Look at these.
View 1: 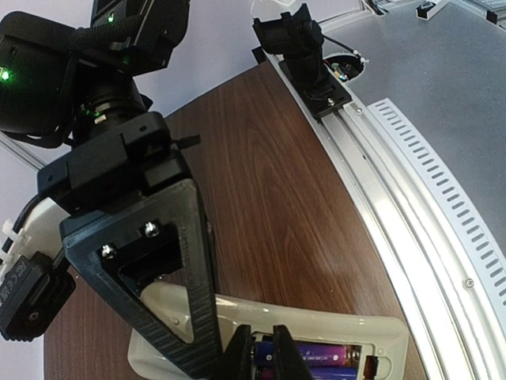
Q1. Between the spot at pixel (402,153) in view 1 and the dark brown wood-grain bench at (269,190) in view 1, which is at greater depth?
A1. the dark brown wood-grain bench at (269,190) in view 1

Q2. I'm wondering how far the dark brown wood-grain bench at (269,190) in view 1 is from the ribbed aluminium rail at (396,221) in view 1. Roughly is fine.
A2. roughly 17 cm

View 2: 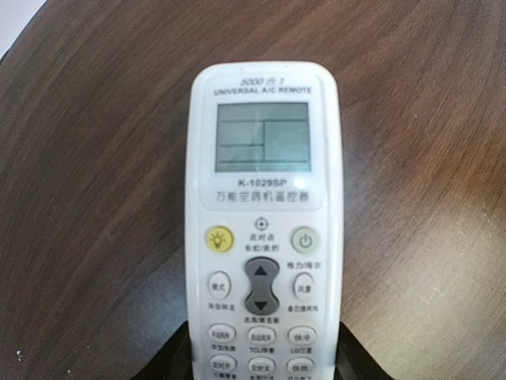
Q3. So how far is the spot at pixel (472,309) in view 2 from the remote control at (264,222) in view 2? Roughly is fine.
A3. roughly 11 cm

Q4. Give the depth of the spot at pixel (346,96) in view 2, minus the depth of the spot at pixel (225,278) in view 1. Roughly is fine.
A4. -22 cm

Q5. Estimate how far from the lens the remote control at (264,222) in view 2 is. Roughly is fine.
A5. roughly 8 cm

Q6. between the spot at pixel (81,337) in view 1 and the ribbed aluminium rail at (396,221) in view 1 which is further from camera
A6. the spot at pixel (81,337) in view 1

